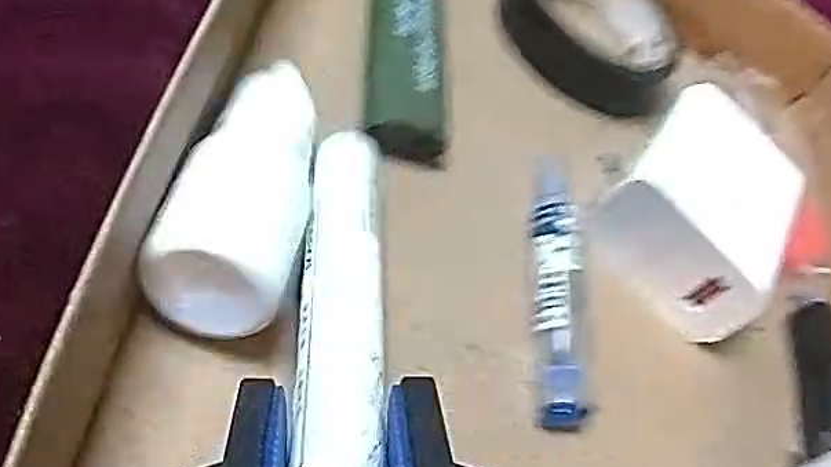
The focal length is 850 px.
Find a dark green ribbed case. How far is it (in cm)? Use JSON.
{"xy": [404, 48], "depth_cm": 19.8}
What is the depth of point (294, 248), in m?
0.15
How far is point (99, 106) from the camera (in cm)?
17.0
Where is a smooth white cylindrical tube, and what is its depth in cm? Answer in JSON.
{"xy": [339, 365], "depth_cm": 13.3}
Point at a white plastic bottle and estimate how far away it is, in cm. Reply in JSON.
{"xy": [226, 214], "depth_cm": 14.0}
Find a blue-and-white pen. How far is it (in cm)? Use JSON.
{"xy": [556, 296], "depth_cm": 17.8}
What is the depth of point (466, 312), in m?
0.17
